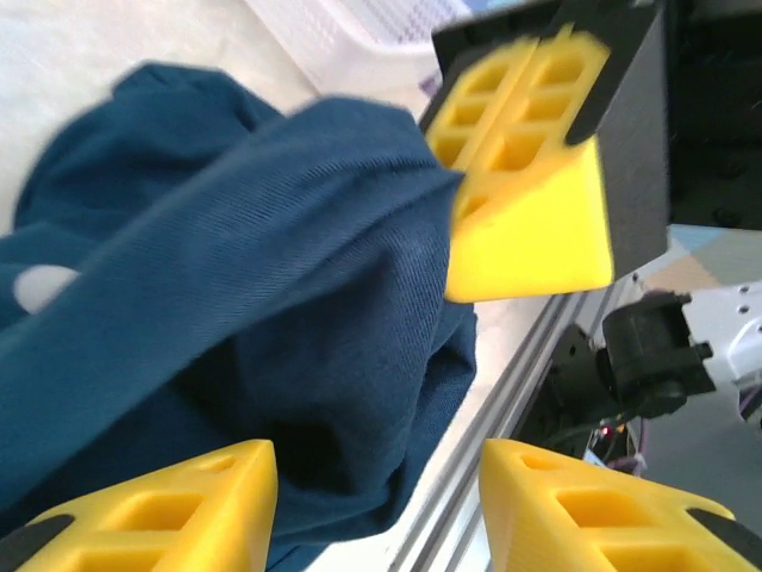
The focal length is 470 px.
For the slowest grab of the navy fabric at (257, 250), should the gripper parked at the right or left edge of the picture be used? right
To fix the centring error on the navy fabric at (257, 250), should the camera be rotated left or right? left
